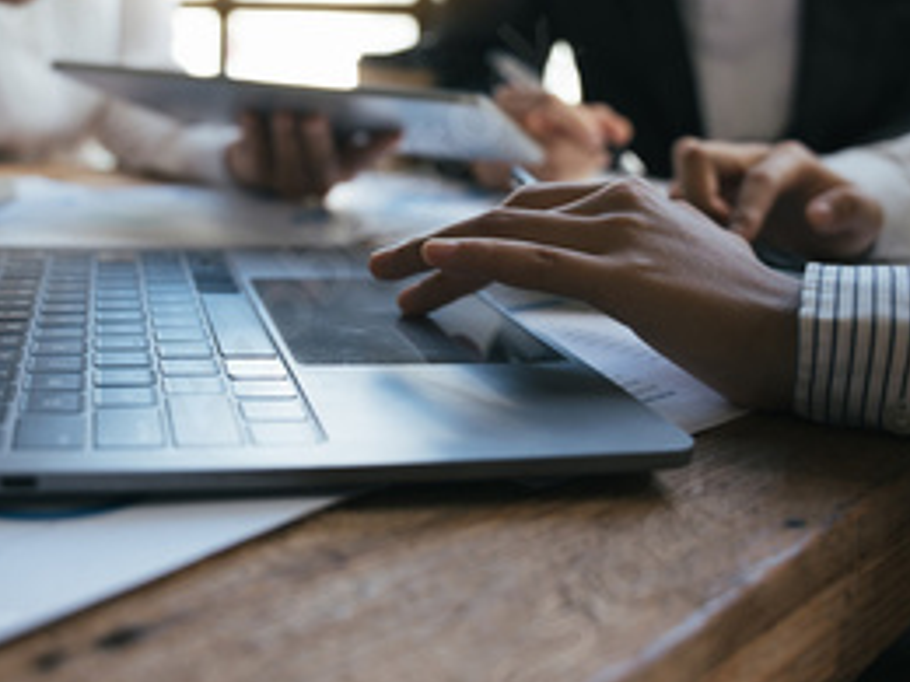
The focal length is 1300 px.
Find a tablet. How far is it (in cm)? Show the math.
Location: (337, 106)
Edge pixels: (57, 68), (540, 148)
Size in pixels = sqrt((540 - 57)**2 + (148 - 68)**2) = 490 px
Real size ~ 26.9 cm
Distance = focal length * real size / size in pixels = 1300 * 26.9 / 490 = 71.4 cm
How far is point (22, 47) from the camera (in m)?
1.099
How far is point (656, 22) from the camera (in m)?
0.984
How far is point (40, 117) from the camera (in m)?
1.097
